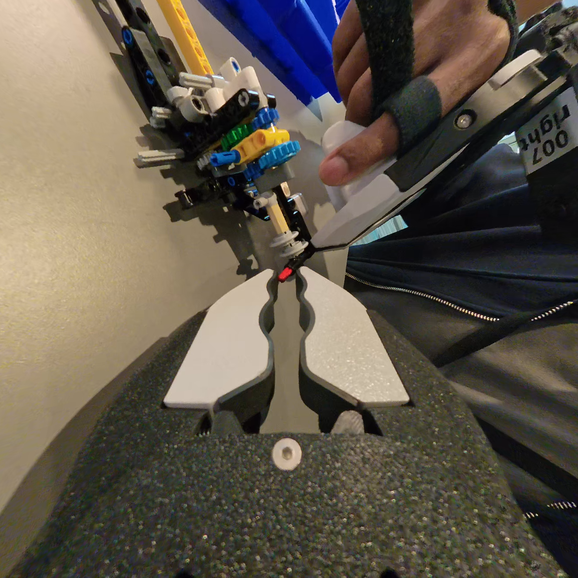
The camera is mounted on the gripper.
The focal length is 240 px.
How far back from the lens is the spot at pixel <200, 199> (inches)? 5.1
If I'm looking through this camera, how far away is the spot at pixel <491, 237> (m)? 0.267
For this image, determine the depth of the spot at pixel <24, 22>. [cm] 9.1
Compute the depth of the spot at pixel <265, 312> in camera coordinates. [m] 0.096
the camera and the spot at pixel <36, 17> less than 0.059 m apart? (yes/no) No
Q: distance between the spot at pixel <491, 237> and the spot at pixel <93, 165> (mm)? 347
